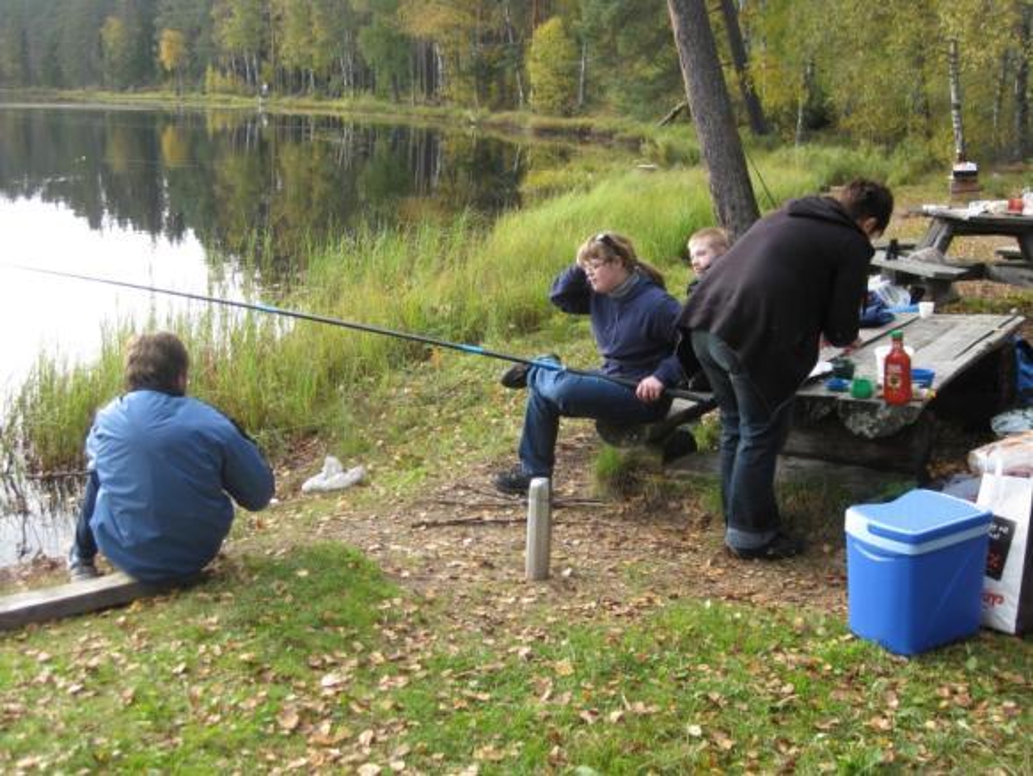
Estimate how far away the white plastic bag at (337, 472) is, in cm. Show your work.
Edge pixels: (304, 481), (365, 478)
True span ≈ 36.7 cm
Span in pixels = √((365 − 304)² + (481 − 478)²) = 61 px
Focal length ≈ 1120 px
Depth = focal length × true span / span in pixels = 1120 × 36.7 / 61 = 673.8 cm
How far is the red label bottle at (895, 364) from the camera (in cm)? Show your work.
Edge pixels: (896, 332), (898, 405)
True span ≈ 29.7 cm
Span in pixels = √((898 − 896)² + (405 − 332)²) = 73 px
Depth = focal length × true span / span in pixels = 1120 × 29.7 / 73 = 455.7 cm
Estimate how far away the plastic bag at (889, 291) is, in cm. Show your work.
Edge pixels: (871, 277), (907, 305)
True span ≈ 29.8 cm
Span in pixels = √((907 − 871)² + (305 − 277)²) = 46 px
Depth = focal length × true span / span in pixels = 1120 × 29.8 / 46 = 725.6 cm
